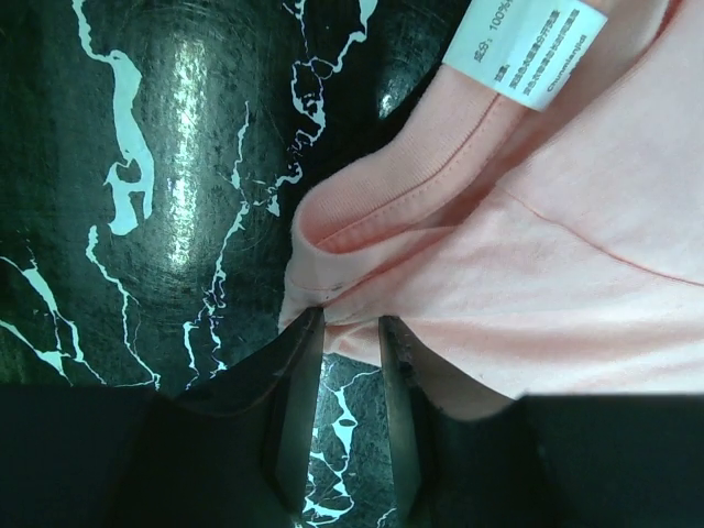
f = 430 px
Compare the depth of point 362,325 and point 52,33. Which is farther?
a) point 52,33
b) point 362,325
b
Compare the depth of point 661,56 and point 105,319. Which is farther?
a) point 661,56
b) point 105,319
b
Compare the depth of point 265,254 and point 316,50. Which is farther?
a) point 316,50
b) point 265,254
b
